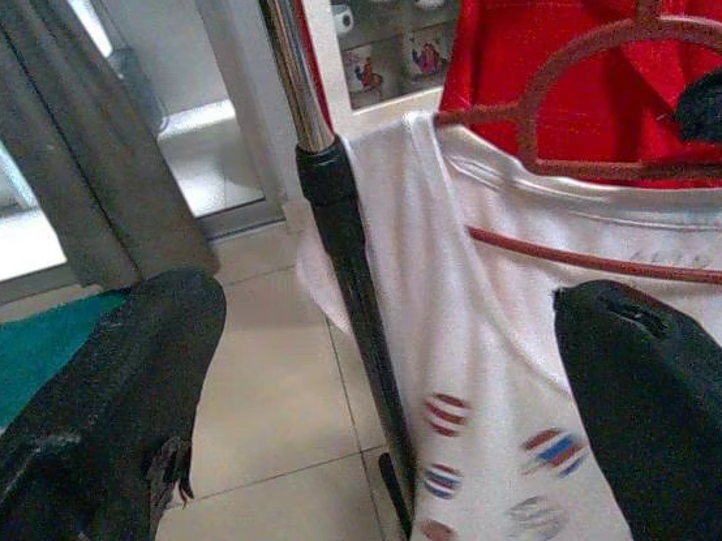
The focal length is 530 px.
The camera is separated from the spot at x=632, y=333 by 7.6 centimetres.
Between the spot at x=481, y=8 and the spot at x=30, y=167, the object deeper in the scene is the spot at x=30, y=167.
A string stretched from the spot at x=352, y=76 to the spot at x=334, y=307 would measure 60.9 centimetres.
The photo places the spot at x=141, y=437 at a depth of 6.8 centimetres.
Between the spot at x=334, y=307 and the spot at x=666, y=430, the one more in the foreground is the spot at x=666, y=430.
